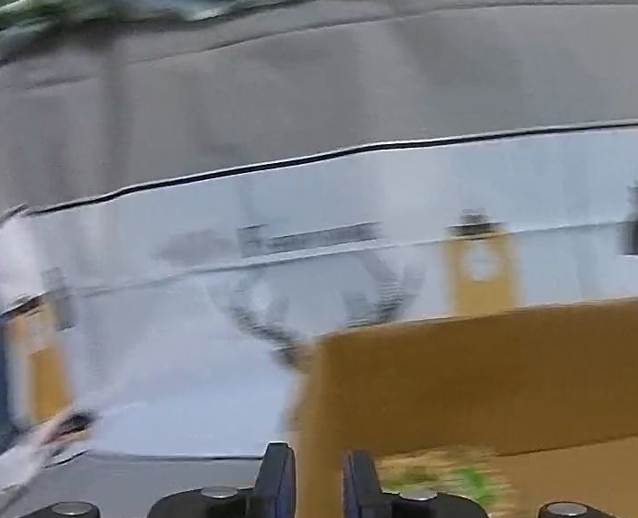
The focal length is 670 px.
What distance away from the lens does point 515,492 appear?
384mm

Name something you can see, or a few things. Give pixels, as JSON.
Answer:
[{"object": "green packet", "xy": [441, 477]}]

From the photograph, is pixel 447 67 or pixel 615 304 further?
pixel 447 67

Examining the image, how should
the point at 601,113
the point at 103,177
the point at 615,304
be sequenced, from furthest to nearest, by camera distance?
the point at 103,177 > the point at 601,113 > the point at 615,304

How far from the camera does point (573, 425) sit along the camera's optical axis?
1.350 ft

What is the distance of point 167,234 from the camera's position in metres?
0.652

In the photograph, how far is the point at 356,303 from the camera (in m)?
0.622

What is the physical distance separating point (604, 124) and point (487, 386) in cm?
32.7

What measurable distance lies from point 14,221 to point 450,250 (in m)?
0.410

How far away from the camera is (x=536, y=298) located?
0.593 m

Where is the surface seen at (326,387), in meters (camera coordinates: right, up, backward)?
(0.004, -0.075, -0.391)

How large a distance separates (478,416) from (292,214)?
0.293 meters

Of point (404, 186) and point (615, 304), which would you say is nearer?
point (615, 304)

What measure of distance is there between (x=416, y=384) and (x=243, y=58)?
382 mm

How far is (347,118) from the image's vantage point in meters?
0.629

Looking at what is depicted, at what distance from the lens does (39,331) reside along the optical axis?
0.574 meters

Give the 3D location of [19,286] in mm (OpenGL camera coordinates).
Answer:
(-275, -22, -577)

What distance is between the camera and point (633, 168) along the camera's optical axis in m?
0.587
